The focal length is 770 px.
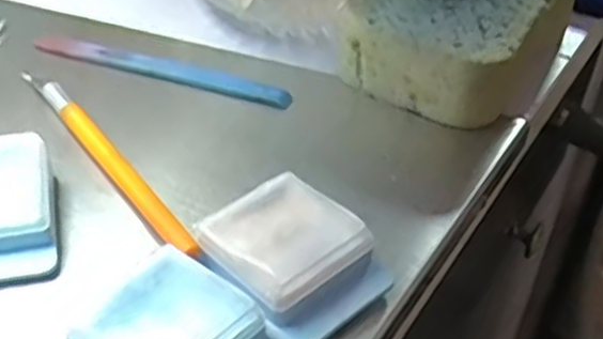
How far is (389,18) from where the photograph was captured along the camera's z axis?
1.041 ft

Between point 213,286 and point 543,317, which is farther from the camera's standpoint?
point 543,317

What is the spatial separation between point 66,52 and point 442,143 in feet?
0.540

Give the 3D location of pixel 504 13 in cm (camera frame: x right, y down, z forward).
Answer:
(8.6, -6.6, 32.6)

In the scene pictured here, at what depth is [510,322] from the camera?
804 millimetres

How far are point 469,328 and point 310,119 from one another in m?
0.573

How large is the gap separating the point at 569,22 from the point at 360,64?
13.0 cm

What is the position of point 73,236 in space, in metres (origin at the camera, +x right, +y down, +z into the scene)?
(-0.075, 0.023, 0.262)

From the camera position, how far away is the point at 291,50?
360 mm

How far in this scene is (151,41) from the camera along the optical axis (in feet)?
1.193

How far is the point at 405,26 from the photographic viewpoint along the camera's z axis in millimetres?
315

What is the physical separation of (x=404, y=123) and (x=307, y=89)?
0.143ft

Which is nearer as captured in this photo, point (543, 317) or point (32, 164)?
point (32, 164)

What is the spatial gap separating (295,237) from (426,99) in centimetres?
9.8

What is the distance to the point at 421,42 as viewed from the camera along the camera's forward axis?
0.305 m

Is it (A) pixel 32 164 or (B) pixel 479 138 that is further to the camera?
(B) pixel 479 138

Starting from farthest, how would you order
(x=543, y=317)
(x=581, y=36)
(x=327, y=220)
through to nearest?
(x=543, y=317), (x=581, y=36), (x=327, y=220)

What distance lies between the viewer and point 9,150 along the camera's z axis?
0.884 ft

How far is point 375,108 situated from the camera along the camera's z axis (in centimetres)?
32.9

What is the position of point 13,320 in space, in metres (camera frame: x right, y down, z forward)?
(-0.085, 0.045, 0.236)

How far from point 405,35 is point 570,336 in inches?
24.59

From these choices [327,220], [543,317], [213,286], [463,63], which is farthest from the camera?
[543,317]

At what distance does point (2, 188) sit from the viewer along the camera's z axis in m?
0.261
